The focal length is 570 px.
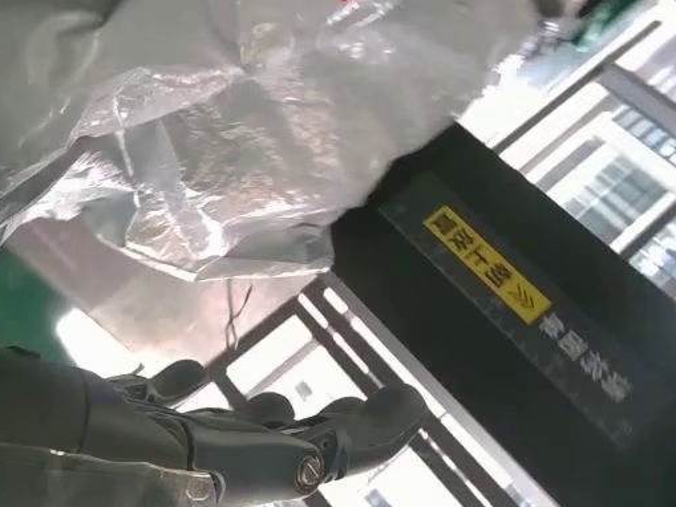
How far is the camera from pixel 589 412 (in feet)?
1.09

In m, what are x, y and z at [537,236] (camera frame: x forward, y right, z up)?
(0.385, 0.126, 0.010)

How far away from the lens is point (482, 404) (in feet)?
1.11

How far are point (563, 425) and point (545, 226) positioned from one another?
12.7cm

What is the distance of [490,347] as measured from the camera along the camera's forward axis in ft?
1.16

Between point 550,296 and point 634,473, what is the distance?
10.5 centimetres

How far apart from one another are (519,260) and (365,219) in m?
0.10

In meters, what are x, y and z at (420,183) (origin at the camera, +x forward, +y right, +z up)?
(0.401, 0.055, 0.047)

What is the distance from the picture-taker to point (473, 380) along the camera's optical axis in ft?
1.13

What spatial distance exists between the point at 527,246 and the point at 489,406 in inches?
4.25

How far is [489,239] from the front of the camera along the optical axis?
384mm

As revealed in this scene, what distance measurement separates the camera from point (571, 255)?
378 mm

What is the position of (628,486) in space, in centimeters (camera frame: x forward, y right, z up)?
(31.5, 15.1, -12.2)

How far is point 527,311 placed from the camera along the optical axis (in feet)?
1.19

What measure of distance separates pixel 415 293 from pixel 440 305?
1.7 centimetres

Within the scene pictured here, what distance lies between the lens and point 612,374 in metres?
0.34

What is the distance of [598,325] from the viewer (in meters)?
0.35
